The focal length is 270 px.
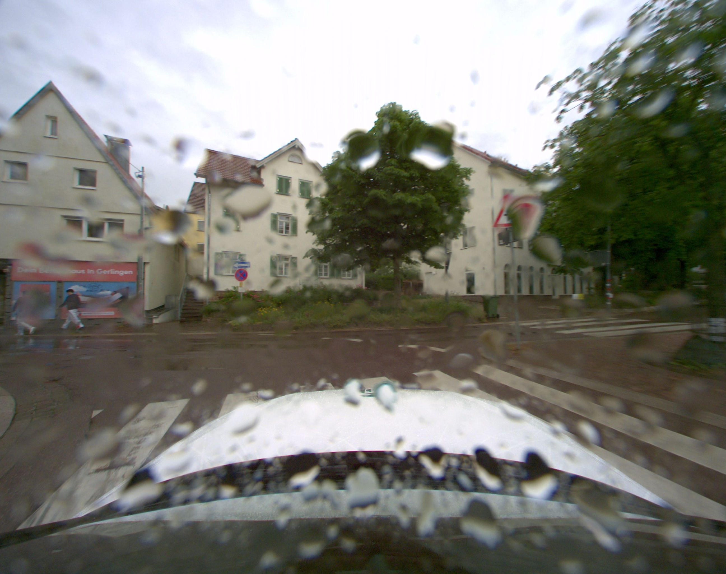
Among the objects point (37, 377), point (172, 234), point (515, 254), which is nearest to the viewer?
point (37, 377)

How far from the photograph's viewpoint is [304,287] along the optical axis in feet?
52.4

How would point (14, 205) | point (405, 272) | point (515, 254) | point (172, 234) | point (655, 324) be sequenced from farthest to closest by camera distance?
1. point (405, 272)
2. point (515, 254)
3. point (172, 234)
4. point (14, 205)
5. point (655, 324)

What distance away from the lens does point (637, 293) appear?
15.5 meters

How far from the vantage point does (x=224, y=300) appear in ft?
47.7

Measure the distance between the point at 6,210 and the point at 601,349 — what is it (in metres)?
23.4

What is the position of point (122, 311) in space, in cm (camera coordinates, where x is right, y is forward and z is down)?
(-1260, 1395, 131)

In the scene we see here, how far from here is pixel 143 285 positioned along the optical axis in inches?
559

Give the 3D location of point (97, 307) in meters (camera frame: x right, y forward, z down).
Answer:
(-13.61, 13.66, 1.10)

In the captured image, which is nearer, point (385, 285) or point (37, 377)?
point (37, 377)

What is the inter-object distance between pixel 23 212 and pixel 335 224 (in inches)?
594

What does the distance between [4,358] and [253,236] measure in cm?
1230

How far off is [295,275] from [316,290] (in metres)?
2.80

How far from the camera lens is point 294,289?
1623 cm

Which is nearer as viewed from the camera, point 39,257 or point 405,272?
point 39,257

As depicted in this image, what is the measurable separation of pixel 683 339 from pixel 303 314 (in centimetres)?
1086

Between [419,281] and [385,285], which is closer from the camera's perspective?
[385,285]

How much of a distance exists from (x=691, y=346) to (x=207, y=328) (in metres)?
16.4

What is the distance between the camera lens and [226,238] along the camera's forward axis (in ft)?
52.7

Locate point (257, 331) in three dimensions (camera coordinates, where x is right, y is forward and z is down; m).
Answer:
(-4.53, 11.18, 1.86)

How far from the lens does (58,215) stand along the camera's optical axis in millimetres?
13212

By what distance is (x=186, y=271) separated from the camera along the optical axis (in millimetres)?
24776

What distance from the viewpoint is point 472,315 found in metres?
11.7
